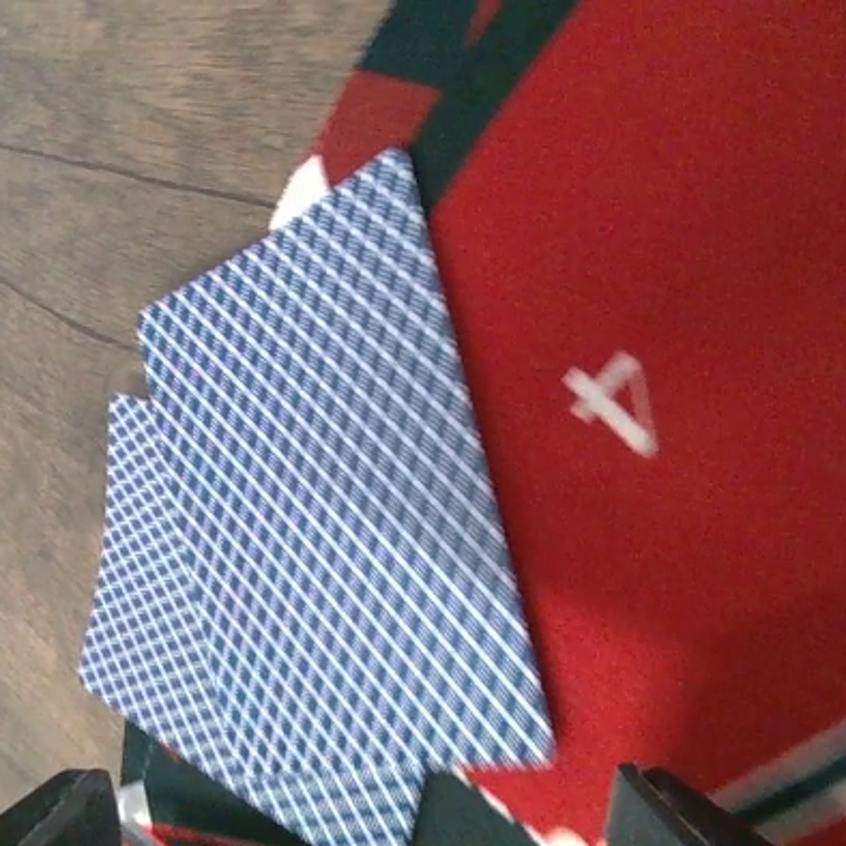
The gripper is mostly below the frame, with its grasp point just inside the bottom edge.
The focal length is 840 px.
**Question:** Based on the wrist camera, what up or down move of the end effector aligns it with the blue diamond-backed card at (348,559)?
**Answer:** Up: 0.012 m

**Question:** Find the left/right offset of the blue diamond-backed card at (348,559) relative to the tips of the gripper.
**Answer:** Left: 0.002 m

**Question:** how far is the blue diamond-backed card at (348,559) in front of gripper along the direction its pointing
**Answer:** Approximately 0.040 m

